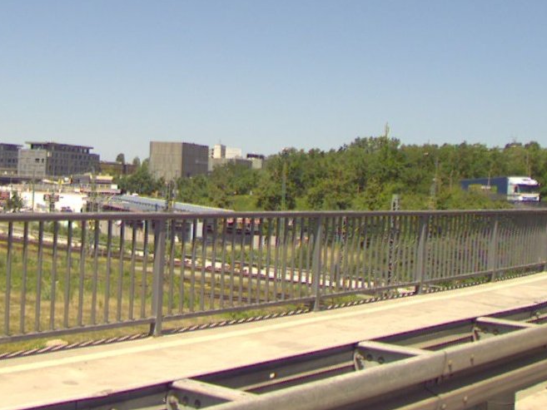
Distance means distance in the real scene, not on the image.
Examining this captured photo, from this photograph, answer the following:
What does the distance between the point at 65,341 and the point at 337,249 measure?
1423 inches

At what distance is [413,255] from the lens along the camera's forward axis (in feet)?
34.0

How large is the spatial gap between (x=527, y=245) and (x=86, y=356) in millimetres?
31857

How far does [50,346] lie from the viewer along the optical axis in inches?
1636

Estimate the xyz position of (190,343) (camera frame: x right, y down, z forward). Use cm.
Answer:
(-474, 756, 4680)

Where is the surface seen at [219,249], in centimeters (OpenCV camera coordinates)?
(-49, 37, 734)

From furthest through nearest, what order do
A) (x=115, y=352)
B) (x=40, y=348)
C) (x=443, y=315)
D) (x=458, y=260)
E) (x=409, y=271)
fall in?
(x=115, y=352) > (x=40, y=348) > (x=458, y=260) > (x=409, y=271) > (x=443, y=315)

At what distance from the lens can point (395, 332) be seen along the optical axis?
779cm

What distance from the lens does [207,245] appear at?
281 inches

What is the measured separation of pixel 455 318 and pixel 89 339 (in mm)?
39379

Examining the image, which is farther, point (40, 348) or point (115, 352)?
point (115, 352)

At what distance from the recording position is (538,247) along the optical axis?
46.3ft

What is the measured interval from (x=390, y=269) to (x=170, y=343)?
38040 millimetres

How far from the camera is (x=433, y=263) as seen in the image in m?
10.8

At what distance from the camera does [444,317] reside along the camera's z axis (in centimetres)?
879

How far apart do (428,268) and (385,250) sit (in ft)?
3.82

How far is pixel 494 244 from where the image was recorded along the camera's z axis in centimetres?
1256

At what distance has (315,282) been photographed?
8.60 m

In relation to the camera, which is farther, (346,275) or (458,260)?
(458,260)

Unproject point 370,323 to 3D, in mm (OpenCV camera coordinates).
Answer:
(849, 1059, 8033)

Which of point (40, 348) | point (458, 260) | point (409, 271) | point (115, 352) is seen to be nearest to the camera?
point (409, 271)

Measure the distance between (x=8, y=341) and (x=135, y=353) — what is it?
7.01 meters

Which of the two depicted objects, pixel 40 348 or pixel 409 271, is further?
pixel 40 348
